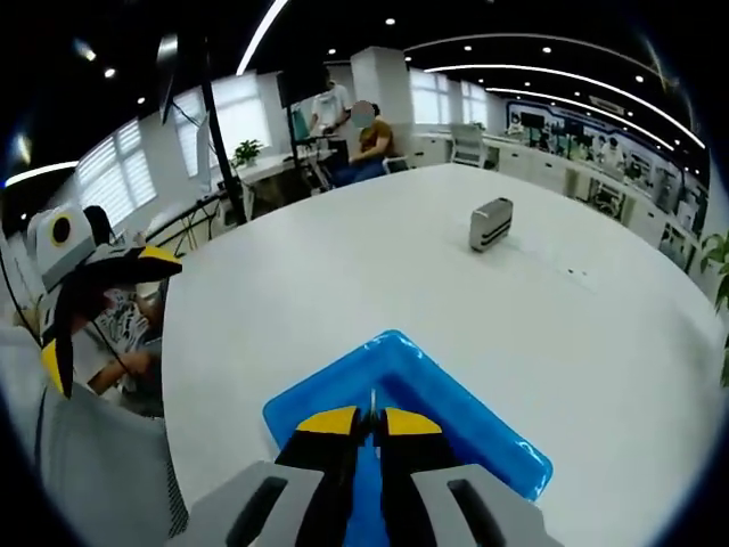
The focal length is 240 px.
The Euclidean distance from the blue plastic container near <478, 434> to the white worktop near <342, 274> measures 27.4 centimeters.
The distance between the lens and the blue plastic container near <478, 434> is 13.2 centimeters.
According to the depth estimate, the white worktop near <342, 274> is 34.8 centimeters from the camera.
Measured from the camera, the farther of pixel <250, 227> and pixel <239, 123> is pixel <239, 123>.
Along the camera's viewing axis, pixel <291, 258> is 40.4 centimeters out.
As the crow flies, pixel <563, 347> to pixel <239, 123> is 438.7 centimeters.
